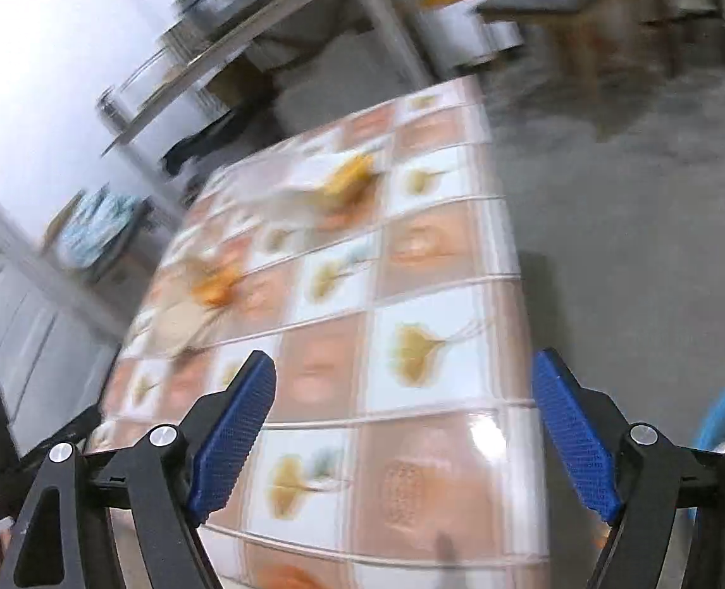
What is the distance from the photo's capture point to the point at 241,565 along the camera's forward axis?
0.773 ft

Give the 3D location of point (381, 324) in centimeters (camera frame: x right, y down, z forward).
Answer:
(1.5, 2.3, 30.1)

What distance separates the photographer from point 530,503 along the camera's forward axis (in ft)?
0.577

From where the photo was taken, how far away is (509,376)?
22.7cm

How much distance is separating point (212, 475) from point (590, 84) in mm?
1101

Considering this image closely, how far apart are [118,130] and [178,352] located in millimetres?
1183

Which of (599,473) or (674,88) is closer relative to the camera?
(599,473)

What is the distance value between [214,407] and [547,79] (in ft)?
5.023

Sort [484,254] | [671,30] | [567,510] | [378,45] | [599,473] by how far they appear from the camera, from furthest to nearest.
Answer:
1. [378,45]
2. [671,30]
3. [567,510]
4. [484,254]
5. [599,473]

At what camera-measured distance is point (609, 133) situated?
0.871 metres

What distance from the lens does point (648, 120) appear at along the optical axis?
81.1 centimetres

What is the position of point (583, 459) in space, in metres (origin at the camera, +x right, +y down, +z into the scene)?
(0.048, 0.039, 0.073)

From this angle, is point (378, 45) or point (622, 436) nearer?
point (622, 436)

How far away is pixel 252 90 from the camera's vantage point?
5.546ft

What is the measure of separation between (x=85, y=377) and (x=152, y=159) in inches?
44.16

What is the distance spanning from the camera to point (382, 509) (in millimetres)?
214

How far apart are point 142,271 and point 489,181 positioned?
1.486 meters

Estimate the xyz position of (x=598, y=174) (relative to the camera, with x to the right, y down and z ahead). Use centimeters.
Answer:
(58.9, -29.2, 82.3)

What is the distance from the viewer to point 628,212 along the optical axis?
72.5 centimetres

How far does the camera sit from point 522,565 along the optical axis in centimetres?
15.8

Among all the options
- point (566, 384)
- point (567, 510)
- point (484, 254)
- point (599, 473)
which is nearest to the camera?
point (599, 473)

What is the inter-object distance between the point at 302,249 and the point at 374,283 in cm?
12.8

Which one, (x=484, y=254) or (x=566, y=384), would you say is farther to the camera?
(x=484, y=254)
